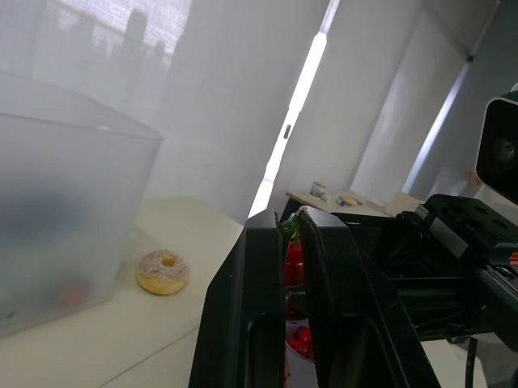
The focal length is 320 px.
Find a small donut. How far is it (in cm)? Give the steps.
Location: (163, 271)
Edge pixels: (139, 262), (185, 282)
Span in pixels = √((185 - 139)² + (282 - 262)²) = 50 px
Physical span ≈ 7.3 cm
Depth = focal length · physical span / span in pixels = 320 · 7.3 / 50 = 46.7 cm
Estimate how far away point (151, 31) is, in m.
0.772
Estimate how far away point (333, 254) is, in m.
0.069
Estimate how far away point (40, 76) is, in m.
0.625
